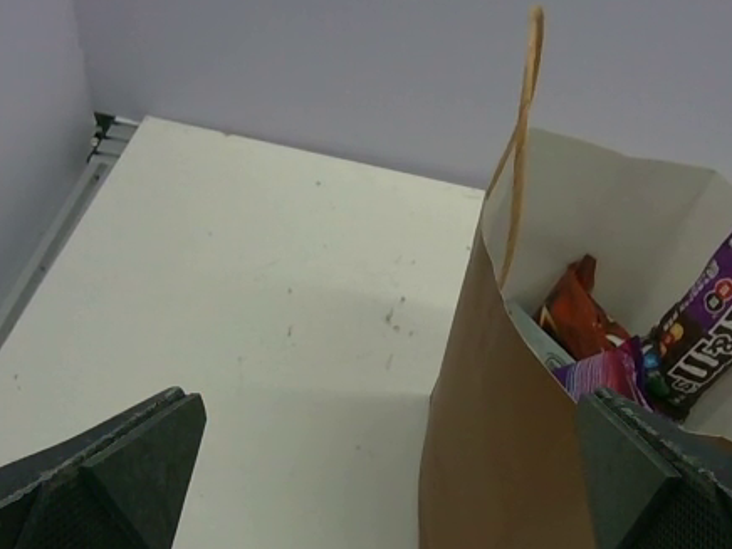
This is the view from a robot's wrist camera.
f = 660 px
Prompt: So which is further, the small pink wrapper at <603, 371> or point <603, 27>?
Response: Point <603, 27>.

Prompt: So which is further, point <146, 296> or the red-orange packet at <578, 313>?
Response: Point <146, 296>.

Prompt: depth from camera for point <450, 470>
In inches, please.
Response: 13.3 in.

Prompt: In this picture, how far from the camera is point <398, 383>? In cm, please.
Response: 55.6 cm.

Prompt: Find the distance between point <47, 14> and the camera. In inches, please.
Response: 24.7 in.

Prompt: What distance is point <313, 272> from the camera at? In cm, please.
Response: 63.3 cm.

